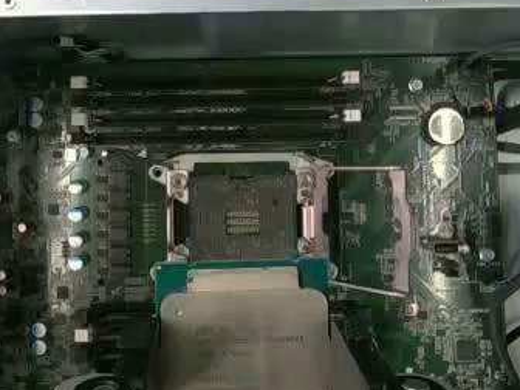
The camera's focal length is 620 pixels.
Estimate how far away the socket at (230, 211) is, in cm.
34.2
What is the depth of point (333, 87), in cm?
34.2
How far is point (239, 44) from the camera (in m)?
0.314
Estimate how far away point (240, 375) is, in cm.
15.5
